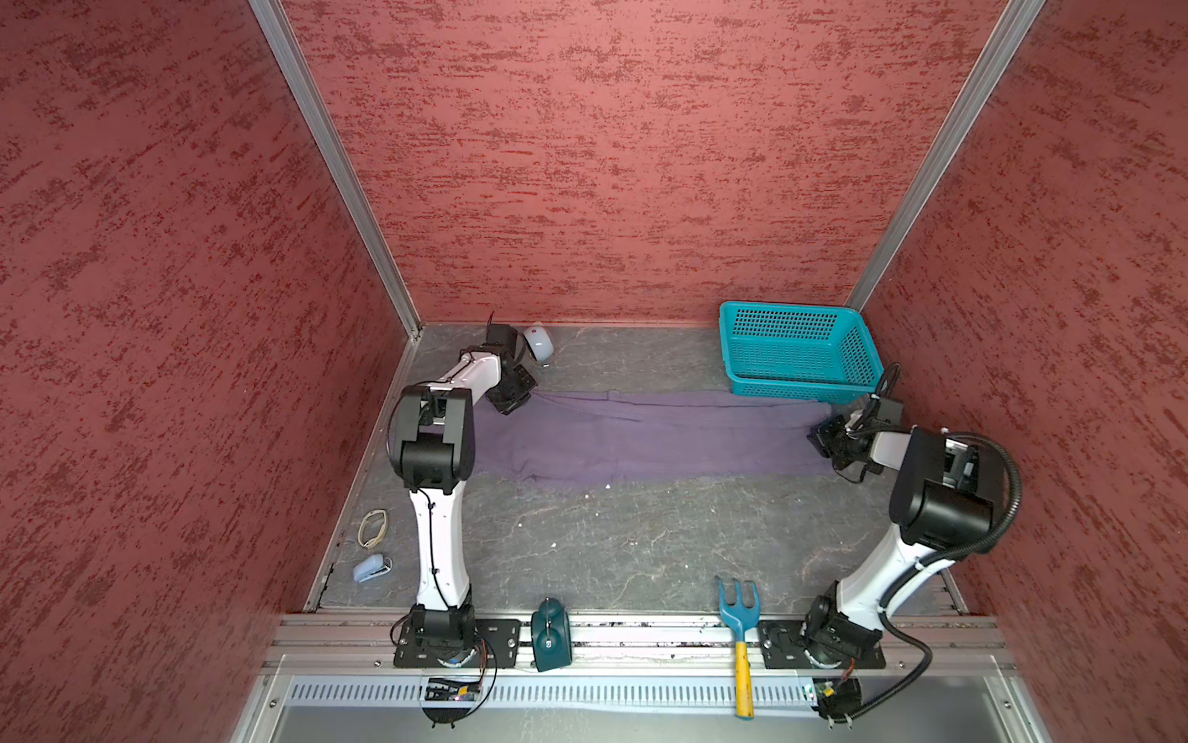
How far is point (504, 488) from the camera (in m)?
0.938
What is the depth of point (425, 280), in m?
1.166
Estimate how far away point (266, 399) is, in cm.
73.8
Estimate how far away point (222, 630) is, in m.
0.660
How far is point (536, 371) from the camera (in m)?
1.136
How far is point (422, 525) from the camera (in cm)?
61.9
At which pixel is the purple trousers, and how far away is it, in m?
(553, 439), 0.995 m
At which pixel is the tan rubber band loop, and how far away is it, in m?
(370, 543), 0.845 m
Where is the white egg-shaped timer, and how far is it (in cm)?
(540, 343), 109.8 cm
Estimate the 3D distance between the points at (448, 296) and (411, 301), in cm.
10.4
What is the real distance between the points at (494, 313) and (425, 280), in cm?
19.3
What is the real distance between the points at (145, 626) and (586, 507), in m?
0.637
